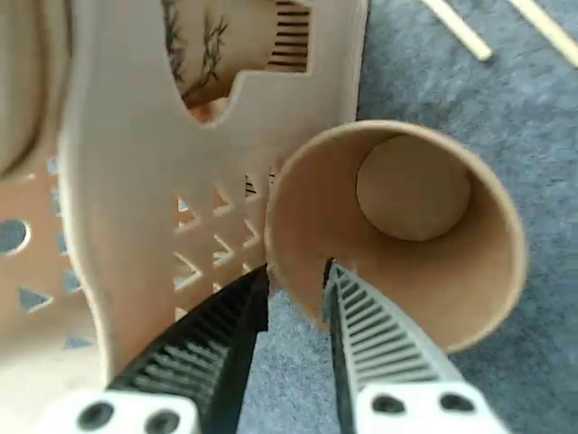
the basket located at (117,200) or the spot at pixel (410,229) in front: the basket located at (117,200)
